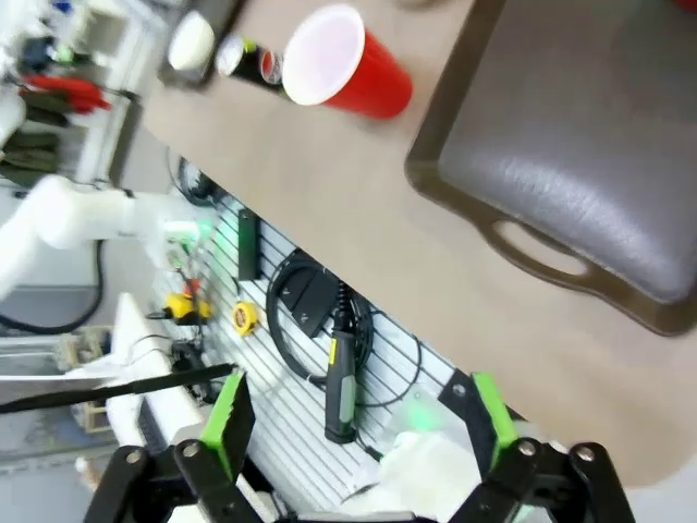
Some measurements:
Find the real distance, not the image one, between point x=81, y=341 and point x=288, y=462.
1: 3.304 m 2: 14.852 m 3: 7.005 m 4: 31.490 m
1: 3.304 m
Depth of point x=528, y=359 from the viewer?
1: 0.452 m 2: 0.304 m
2: 0.304 m
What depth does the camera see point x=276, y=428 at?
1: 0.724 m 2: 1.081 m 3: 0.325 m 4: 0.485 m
1: 0.724 m
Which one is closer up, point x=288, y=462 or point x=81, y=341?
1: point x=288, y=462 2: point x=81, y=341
1: point x=288, y=462
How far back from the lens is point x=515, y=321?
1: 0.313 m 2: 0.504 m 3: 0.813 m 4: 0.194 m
1: 0.313 m
